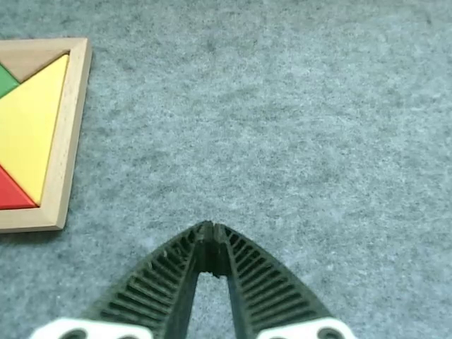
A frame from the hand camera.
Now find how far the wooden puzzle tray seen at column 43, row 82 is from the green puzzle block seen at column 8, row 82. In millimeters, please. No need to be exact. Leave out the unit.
20
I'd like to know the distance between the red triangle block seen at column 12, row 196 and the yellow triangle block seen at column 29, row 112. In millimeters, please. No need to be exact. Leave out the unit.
50
